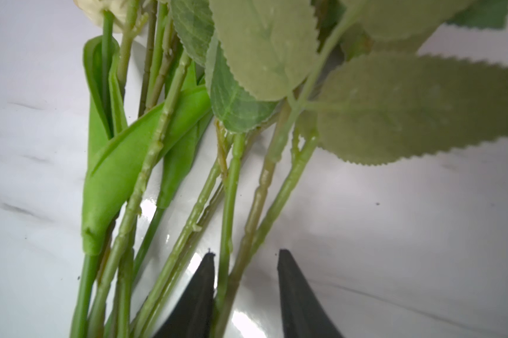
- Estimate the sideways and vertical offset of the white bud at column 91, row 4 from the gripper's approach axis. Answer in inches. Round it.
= 4 left and 4 up
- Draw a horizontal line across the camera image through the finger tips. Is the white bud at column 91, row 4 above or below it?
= above
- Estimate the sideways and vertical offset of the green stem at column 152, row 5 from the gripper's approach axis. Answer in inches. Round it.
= 2 left and 4 up
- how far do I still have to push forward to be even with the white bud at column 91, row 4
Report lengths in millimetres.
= 73
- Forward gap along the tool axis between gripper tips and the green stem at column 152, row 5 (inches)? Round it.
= 3
